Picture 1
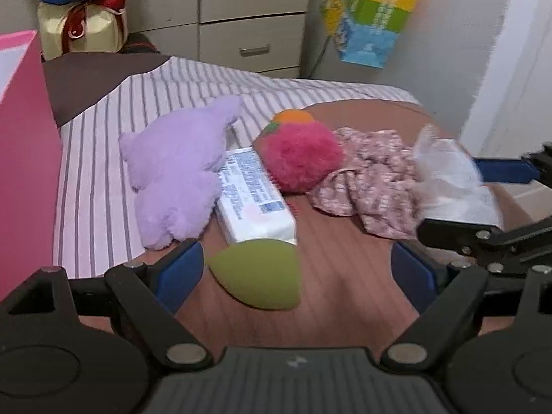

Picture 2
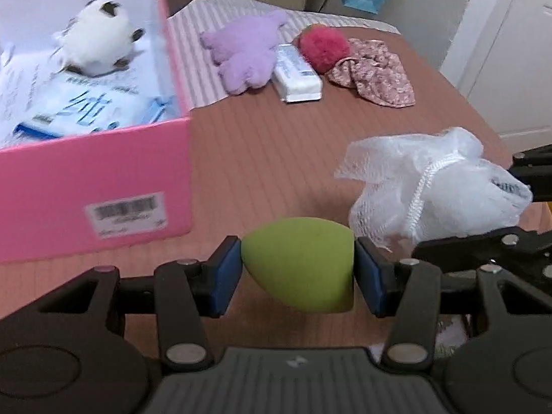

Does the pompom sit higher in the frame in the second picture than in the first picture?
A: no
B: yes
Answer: B: yes
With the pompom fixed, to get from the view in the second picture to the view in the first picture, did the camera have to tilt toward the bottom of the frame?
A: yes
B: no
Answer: B: no
